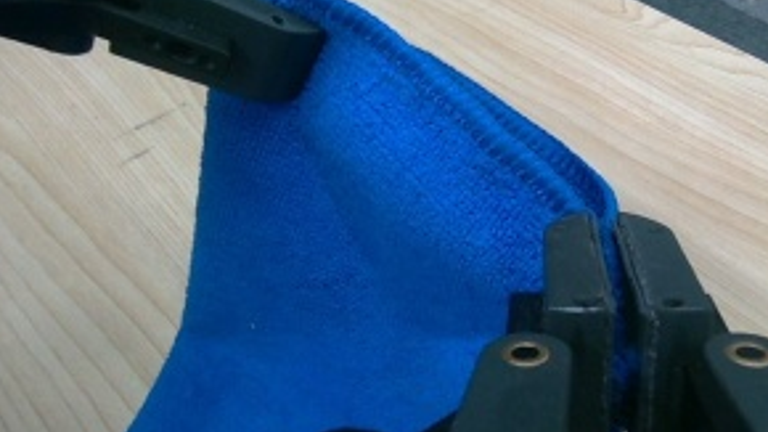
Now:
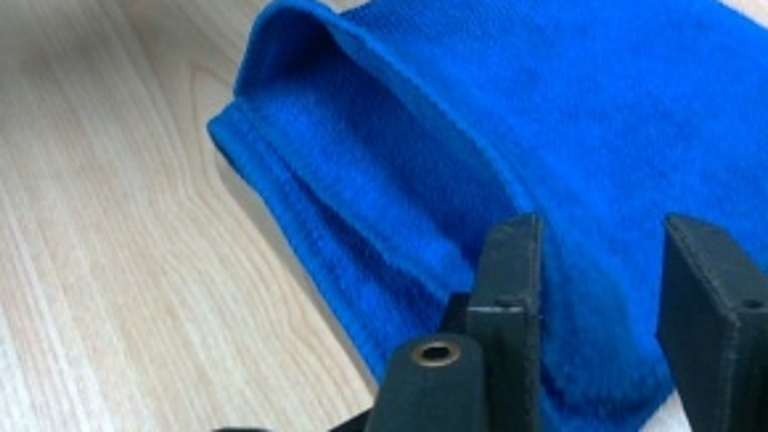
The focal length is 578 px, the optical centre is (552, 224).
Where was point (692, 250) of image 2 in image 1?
on the gripper
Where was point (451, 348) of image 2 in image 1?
on the gripper
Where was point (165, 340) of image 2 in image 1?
out of view
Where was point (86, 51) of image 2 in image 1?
out of view
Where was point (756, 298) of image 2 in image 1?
on the gripper
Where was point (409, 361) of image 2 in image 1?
on the gripper
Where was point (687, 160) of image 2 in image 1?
out of view
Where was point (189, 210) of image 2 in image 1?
out of view
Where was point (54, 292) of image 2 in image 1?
out of view
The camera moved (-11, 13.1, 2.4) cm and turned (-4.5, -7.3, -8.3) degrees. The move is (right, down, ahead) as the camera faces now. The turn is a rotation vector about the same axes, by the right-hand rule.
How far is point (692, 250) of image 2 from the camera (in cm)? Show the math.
Same point in image 1: it moves with the camera, so can't triangulate
Depth: about 8.7 cm
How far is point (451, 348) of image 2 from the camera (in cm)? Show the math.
Same point in image 1: it moves with the camera, so can't triangulate
Depth: about 7.0 cm
